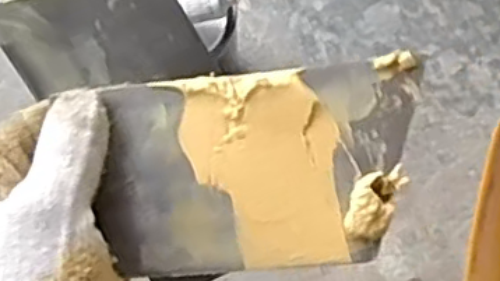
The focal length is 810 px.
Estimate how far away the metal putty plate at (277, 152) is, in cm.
30.1
